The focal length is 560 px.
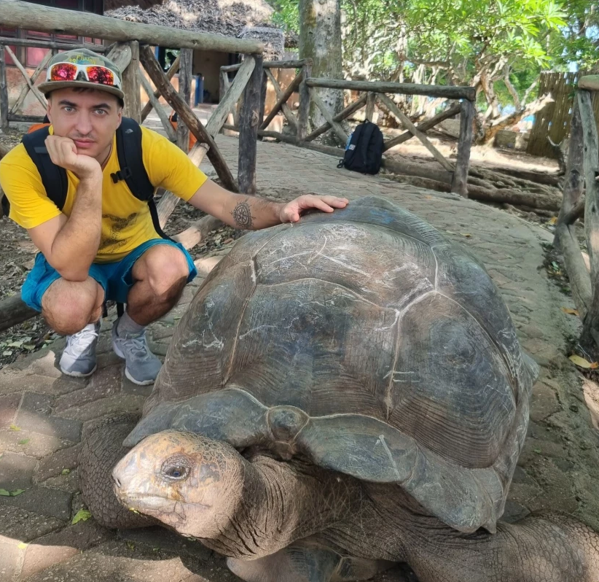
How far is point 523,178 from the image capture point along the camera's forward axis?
8.95 m

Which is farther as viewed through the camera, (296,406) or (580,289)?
(580,289)

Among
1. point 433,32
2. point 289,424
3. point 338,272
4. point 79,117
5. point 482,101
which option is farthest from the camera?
point 482,101

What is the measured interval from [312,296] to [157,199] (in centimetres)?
368

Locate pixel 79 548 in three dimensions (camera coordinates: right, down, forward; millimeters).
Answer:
(-675, 787, 1690)

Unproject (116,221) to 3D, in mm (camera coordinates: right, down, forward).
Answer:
(-804, -306, 2460)

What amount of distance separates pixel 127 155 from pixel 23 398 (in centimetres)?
116

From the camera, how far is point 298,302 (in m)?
1.66

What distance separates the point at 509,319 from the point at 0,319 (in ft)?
7.69

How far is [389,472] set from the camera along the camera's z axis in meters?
1.41

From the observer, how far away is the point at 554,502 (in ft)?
6.78

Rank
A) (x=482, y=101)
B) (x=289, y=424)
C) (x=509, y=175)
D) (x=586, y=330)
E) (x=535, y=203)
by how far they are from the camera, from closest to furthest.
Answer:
(x=289, y=424) < (x=586, y=330) < (x=535, y=203) < (x=509, y=175) < (x=482, y=101)

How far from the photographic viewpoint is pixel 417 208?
19.7 ft

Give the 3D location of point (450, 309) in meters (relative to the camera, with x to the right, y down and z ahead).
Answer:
(0.47, 0.06, 1.77)

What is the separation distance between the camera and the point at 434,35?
14868 millimetres

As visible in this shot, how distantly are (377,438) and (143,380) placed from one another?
1454 mm

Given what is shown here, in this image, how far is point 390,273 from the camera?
178 cm

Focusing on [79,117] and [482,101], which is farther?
[482,101]

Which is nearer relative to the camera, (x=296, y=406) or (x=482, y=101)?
(x=296, y=406)

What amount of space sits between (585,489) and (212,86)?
2163 cm

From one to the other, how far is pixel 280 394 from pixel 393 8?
15458 millimetres

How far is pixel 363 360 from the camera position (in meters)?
1.58

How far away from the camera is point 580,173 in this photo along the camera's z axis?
191 inches
